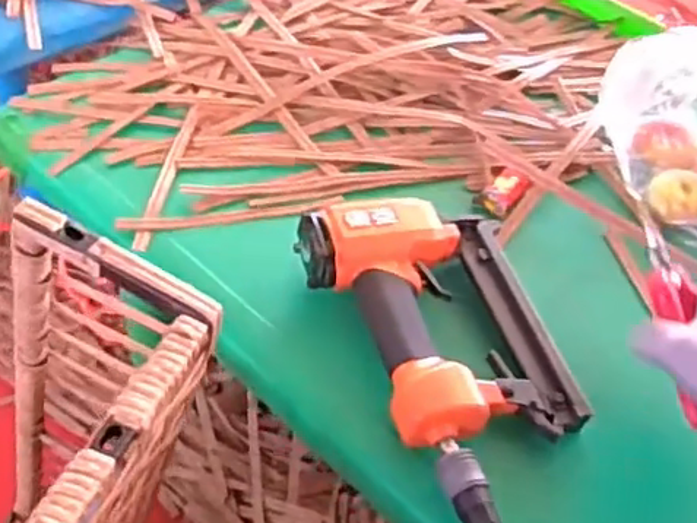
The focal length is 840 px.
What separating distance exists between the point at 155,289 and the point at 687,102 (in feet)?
1.96

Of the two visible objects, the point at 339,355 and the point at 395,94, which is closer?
the point at 339,355

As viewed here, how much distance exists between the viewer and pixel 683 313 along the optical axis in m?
0.54

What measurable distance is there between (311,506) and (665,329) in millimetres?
601

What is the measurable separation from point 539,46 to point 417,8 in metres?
0.14

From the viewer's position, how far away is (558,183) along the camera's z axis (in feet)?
2.45

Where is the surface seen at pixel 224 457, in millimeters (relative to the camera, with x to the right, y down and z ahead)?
(-155, 245, 1042)

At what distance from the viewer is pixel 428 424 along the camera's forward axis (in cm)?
56.1

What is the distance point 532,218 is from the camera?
73.5 centimetres

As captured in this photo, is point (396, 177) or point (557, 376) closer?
point (557, 376)

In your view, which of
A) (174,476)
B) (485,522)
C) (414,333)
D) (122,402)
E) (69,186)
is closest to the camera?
(122,402)

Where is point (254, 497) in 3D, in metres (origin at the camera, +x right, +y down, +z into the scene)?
(-0.114, 0.287, 1.017)

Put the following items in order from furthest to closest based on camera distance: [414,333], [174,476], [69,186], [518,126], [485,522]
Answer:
[174,476] → [518,126] → [69,186] → [414,333] → [485,522]

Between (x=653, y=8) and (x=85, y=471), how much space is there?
6.110 feet

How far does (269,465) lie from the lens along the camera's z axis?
105.4 cm

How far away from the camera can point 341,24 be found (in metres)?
0.88

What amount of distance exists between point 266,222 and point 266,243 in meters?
0.02

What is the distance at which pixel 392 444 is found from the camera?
23.00 inches

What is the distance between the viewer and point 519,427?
61.2 cm

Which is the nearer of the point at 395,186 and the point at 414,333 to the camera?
the point at 414,333

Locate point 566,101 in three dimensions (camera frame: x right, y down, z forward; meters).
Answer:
(0.218, -0.160, 0.847)

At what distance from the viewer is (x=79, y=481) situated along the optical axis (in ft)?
1.31

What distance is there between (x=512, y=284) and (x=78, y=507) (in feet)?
1.26
